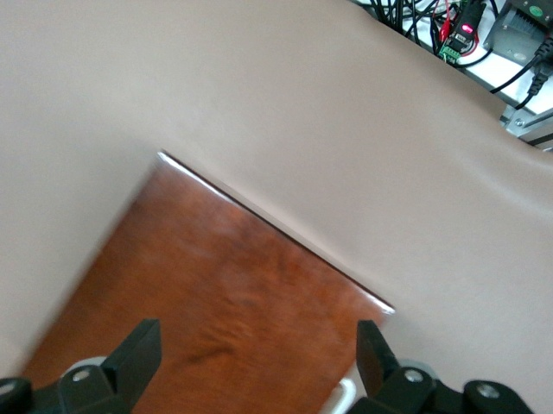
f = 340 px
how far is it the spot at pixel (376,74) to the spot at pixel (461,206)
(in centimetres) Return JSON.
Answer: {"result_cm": 24.2}
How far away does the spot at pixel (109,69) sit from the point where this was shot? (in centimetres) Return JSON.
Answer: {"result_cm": 54.7}
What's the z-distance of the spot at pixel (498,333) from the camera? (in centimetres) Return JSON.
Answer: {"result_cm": 49.2}
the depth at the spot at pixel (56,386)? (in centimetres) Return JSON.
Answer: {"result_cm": 10.5}
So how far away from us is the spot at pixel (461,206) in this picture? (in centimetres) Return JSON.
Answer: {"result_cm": 50.3}
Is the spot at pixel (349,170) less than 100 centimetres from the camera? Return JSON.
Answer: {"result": true}
